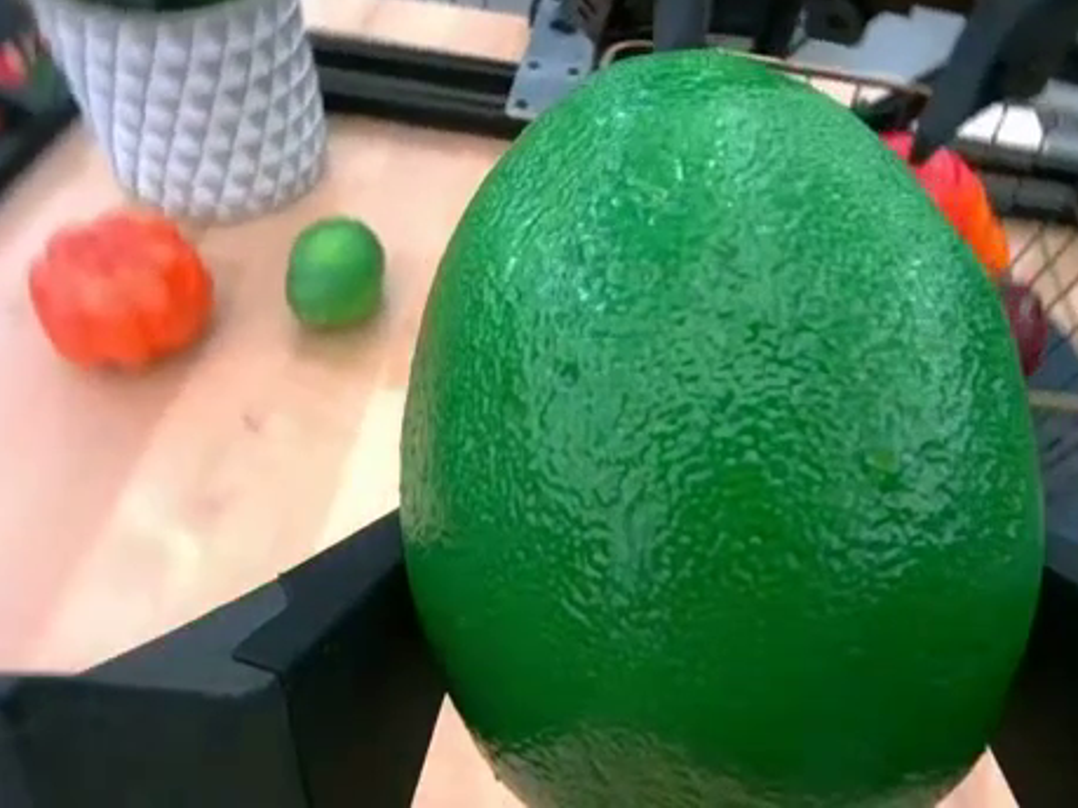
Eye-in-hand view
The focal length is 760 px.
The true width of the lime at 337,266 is 4.7cm.
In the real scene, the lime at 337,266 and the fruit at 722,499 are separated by 37.2cm, point to point.
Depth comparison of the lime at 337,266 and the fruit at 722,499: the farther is the lime.
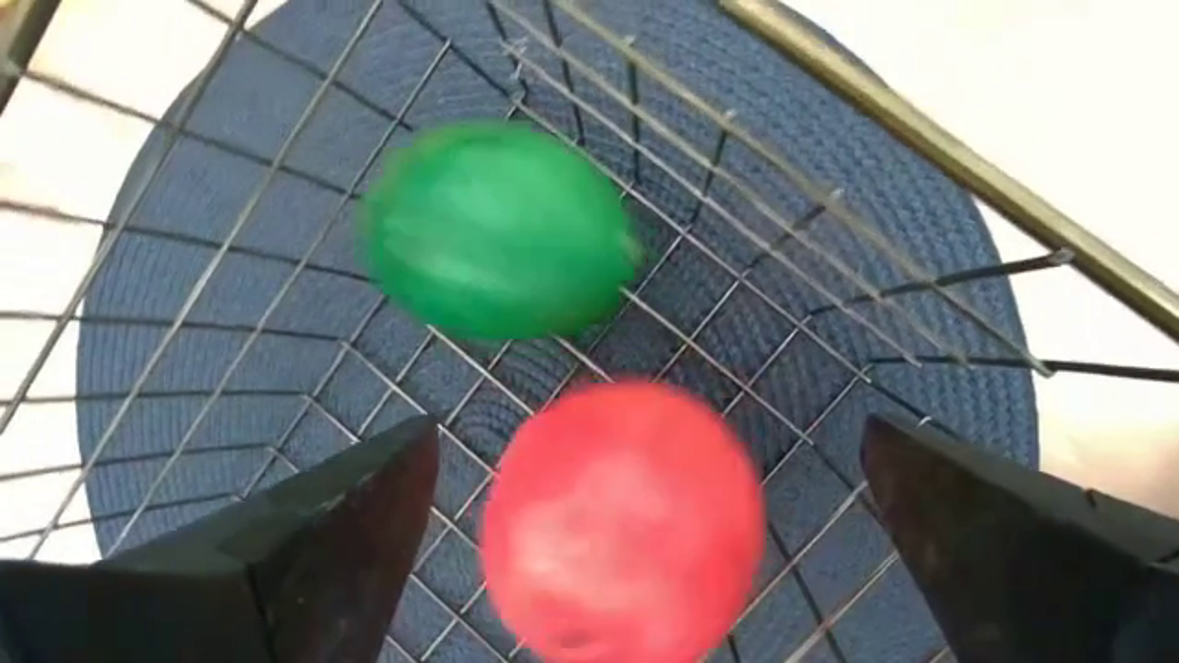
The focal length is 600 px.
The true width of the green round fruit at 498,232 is 6.9cm.
